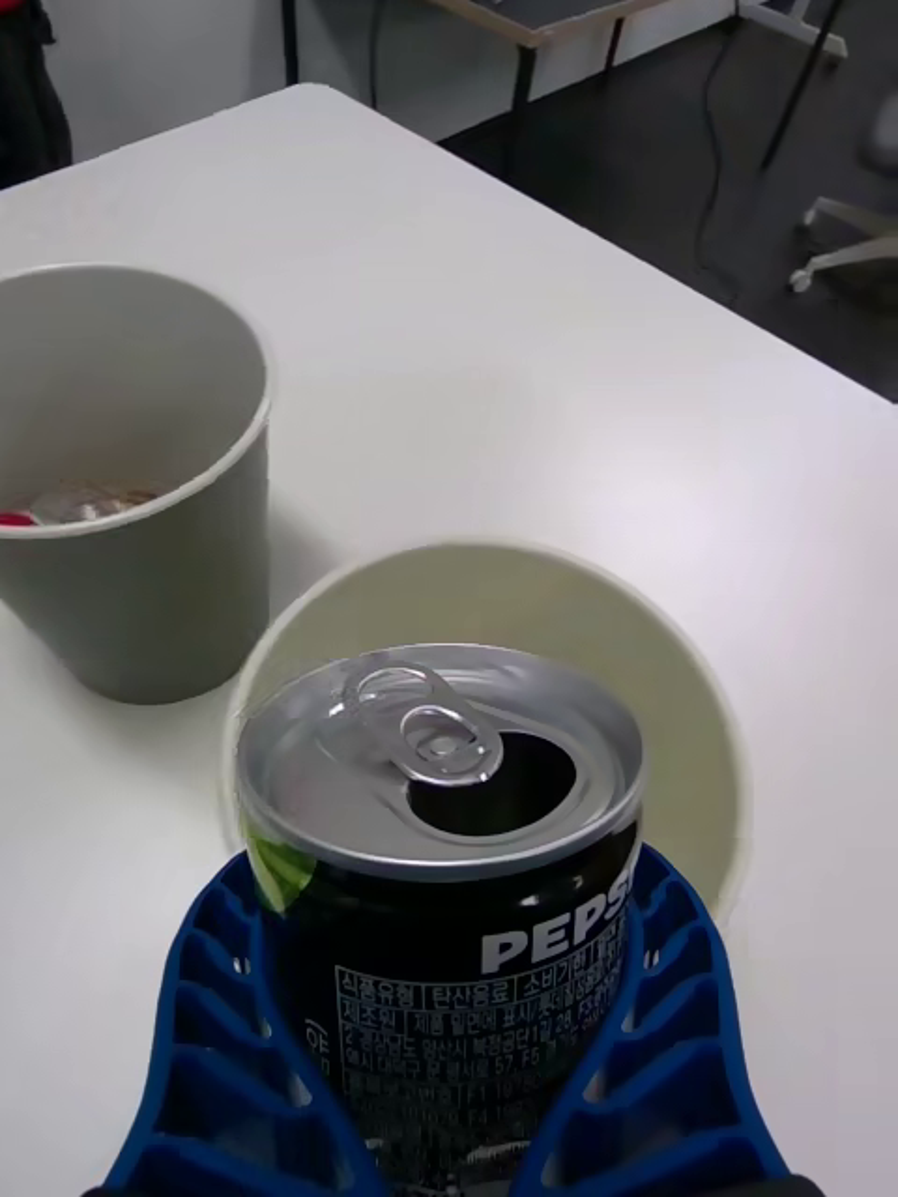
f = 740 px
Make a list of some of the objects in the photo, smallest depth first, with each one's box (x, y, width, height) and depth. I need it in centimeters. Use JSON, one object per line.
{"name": "beige bowl", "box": [223, 542, 525, 376], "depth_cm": 35.7}
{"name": "black cable", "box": [369, 0, 18, 110], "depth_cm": 212.2}
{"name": "black cable", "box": [694, 28, 47, 279], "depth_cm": 238.7}

